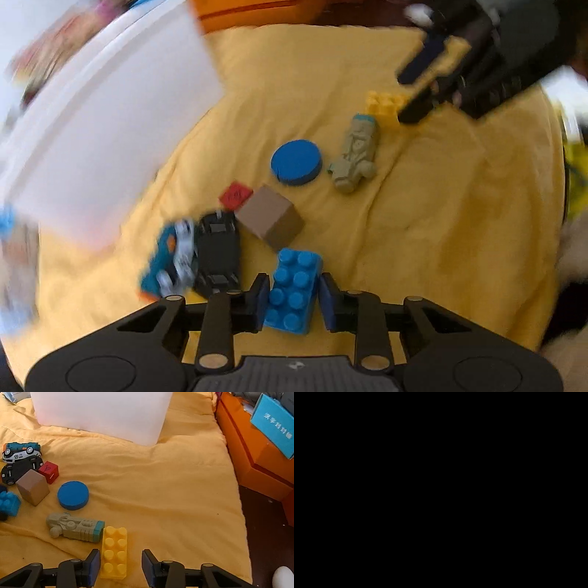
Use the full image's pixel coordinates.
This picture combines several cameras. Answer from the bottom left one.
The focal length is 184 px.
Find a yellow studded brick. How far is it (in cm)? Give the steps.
Position in the image: (114, 551)
Edges: (112, 579), (117, 527)
Span in the image = √((117 - 112)² + (579 - 527)²) = 52 px
True span ≈ 5.1 cm
Distance from the camera = focal length · true span / span in the image = 184 · 5.1 / 52 = 18.0 cm
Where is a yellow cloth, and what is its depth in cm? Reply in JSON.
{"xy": [172, 497], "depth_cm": 22.2}
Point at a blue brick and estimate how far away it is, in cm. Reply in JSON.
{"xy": [4, 500], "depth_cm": 17.7}
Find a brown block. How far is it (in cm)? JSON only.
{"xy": [33, 489], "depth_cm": 18.8}
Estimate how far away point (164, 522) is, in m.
0.202
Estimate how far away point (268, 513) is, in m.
0.250
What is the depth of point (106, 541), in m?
0.170
